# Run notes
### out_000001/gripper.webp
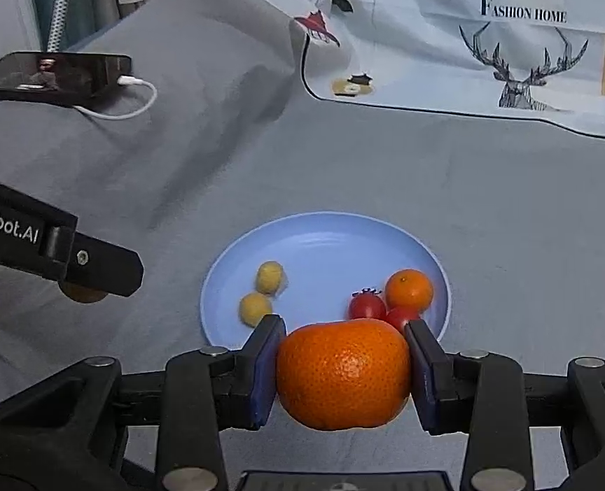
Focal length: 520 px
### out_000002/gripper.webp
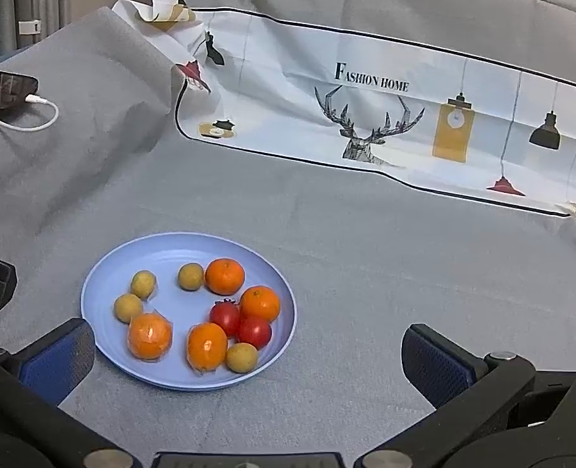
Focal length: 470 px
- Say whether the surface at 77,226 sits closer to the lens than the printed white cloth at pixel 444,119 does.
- yes
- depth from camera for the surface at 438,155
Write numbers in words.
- seven hundred seventy-two millimetres
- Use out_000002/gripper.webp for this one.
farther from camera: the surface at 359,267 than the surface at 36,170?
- yes
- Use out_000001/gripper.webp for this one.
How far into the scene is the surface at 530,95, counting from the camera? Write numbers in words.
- six hundred fifty-three millimetres
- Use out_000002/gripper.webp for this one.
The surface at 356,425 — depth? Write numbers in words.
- three hundred sixty-five millimetres
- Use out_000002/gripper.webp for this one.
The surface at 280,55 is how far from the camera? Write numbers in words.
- seven hundred fifty-six millimetres
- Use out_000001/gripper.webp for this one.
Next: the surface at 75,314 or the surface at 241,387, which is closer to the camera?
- the surface at 241,387
